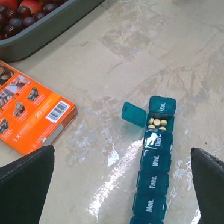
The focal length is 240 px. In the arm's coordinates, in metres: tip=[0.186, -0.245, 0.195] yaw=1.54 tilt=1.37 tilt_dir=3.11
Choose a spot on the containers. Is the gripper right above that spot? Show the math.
Containers: at (155, 177)
Going straight down, the gripper lands at: (127, 202)
Gap right in the image ≈ 0.036 m
Gap up in the image ≈ 0.025 m
Image right, in the arm's axes = (cos(yaw), sin(yaw)) = (cos(1.54), sin(1.54)) = (0.031, 1.000)
Image up, in the arm's axes = (-sin(yaw), cos(yaw)) = (-1.000, 0.031)
Move = gap right * image right + gap up * image up = 0.036 * (0.031, 1.000) + 0.025 * (-1.000, 0.031) = (-0.024, 0.037) m
Target = tip + move = (0.186, -0.245) + (-0.024, 0.037) = (0.162, -0.208) m
Distance to move = sqrt((-0.024)^2 + 0.037^2) = 0.044 m
Lined up (within 0.02 m)? 0.044 >= 0.02, so no
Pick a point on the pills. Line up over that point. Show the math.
Pills: at (157, 123)
Going straight down, the gripper lands at: (127, 202)
Gap right in the image ≈ 0.046 m
Gap up in the image ≈ 0.109 m
Image right, in the arm's axes = (cos(yaw), sin(yaw)) = (cos(1.54), sin(1.54)) = (0.031, 1.000)
Image up, in the arm's axes = (-sin(yaw), cos(yaw)) = (-1.000, 0.031)
Move = gap right * image right + gap up * image up = 0.046 * (0.031, 1.000) + 0.109 * (-1.000, 0.031) = (-0.108, 0.049) m
Target = tip + move = (0.186, -0.245) + (-0.108, 0.049) = (0.078, -0.196) m
Distance to move = sqrt((-0.108)^2 + 0.049^2) = 0.119 m
Lined up already (within 0.02 m)? 0.119 >= 0.02, so no
